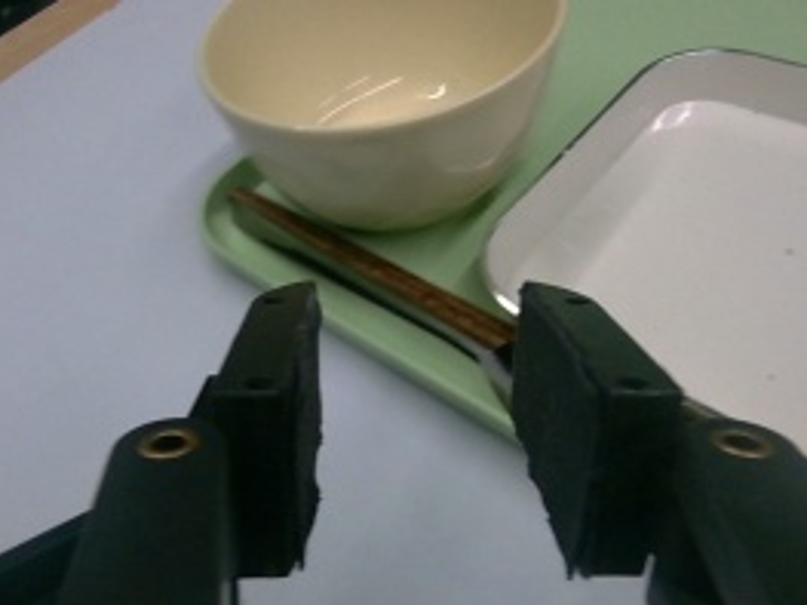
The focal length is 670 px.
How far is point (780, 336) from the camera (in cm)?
20.3
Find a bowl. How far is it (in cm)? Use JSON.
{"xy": [388, 93], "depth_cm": 28.2}
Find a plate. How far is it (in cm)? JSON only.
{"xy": [787, 262], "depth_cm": 21.7}
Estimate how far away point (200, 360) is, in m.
0.236
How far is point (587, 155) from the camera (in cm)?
25.4
